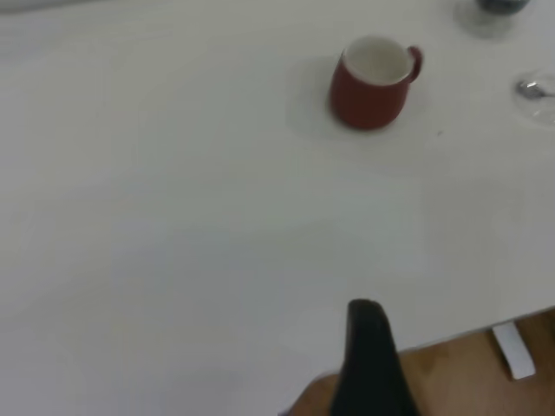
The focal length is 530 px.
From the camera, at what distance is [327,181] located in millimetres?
619

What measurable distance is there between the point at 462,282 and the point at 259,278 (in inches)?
8.54

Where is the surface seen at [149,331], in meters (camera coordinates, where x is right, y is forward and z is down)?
(-0.132, 0.527, 0.116)

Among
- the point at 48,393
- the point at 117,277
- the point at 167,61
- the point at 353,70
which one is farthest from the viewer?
the point at 167,61

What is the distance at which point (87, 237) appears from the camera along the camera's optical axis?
0.570 m

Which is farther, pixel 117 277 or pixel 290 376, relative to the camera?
pixel 117 277

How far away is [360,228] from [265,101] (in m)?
0.205

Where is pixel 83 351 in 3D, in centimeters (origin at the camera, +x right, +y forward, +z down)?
(-19.2, 51.4, 13.2)

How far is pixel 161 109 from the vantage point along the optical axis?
2.139ft

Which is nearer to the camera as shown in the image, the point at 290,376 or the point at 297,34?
the point at 290,376

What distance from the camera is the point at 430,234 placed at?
0.595m

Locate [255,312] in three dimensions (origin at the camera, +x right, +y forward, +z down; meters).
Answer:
(-0.029, 0.541, 0.100)

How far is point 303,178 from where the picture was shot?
0.620 metres

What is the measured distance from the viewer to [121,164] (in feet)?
2.014

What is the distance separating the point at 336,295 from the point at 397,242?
3.75 inches

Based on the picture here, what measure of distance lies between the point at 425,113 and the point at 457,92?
2.26 inches

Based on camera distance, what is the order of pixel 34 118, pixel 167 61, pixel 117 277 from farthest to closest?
pixel 167 61
pixel 34 118
pixel 117 277

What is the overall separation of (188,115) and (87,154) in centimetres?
12.7

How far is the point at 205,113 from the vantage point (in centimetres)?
65.4

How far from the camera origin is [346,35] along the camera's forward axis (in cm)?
72.4

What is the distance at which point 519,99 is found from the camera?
69.2 cm

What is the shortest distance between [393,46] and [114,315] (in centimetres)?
42.9

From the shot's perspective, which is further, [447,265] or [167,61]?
[167,61]
